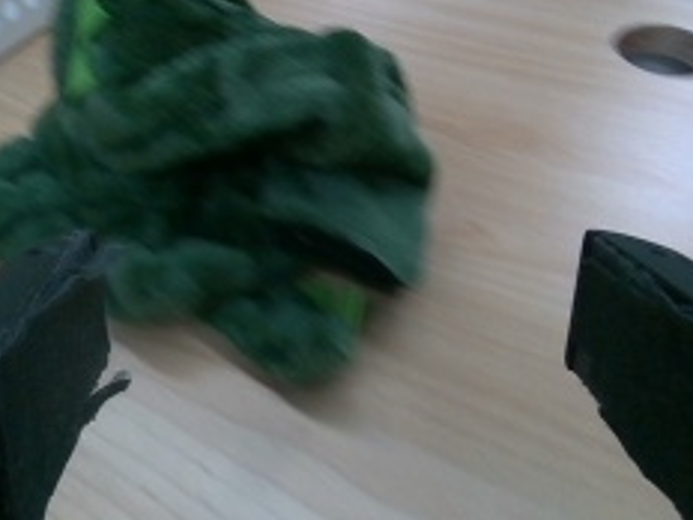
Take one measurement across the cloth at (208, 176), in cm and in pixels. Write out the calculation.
True size ≈ 11.1 cm
Edges: (129, 315), (294, 27)
Apparent size = √((294 − 129)² + (315 − 27)²) = 332 px
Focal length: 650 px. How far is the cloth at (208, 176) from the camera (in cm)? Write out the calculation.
Depth = focal length × true size / apparent size = 650 × 11.1 / 332 = 21.7 cm
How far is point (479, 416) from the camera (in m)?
0.200
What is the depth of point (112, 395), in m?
0.211
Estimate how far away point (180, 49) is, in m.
0.215
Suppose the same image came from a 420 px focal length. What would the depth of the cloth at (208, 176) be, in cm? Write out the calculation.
Depth = focal length × true size / apparent size = 420 × 11.1 / 332 = 14.0 cm
